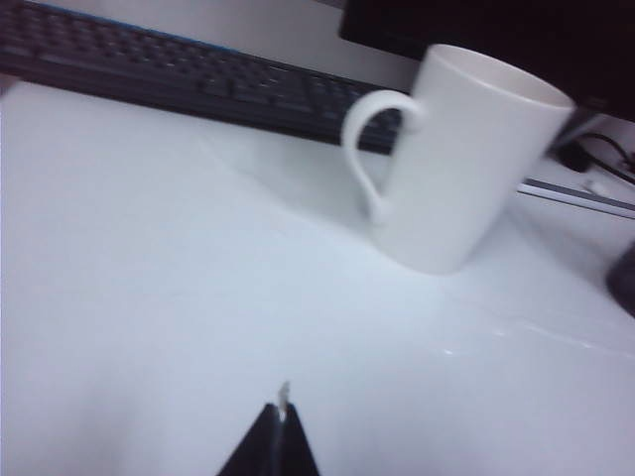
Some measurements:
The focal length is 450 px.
Am I right that the keyboard located at (149, 63) is closer to the camera than the spot at pixel (242, 350), or not? (Y/N)
N
Am I right that the spot at pixel (24, 216) is closer to the camera than the spot at pixel (437, 459), or not? (Y/N)
N
Am I right that the spot at pixel (68, 431) is closer to the camera than the spot at pixel (98, 152), or not? (Y/N)
Y
i need the depth for the spot at pixel (221, 255)
(in mm)
254 mm
What's the range from the camera to the spot at pixel (425, 169), in mm?
258 mm
